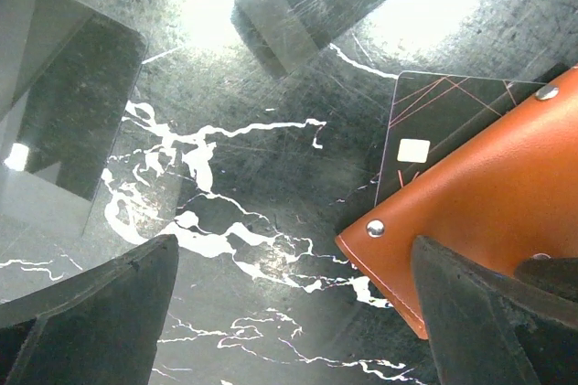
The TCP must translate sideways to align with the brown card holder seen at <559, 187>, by 9 cm right.
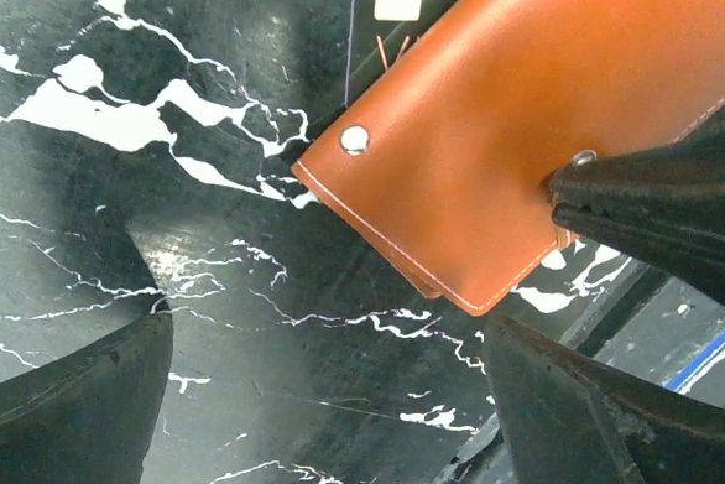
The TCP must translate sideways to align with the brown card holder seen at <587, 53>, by 6 cm right.
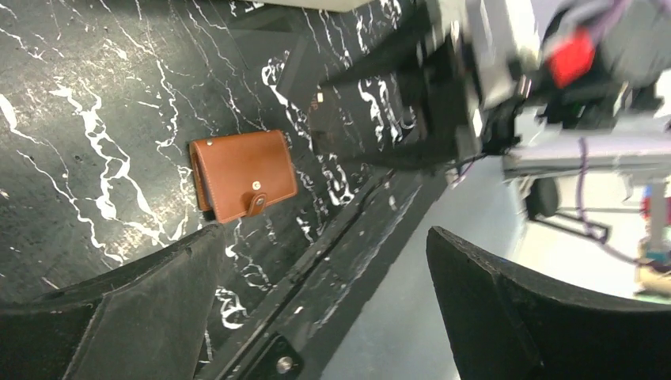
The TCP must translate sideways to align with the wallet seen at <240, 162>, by 9 cm left.
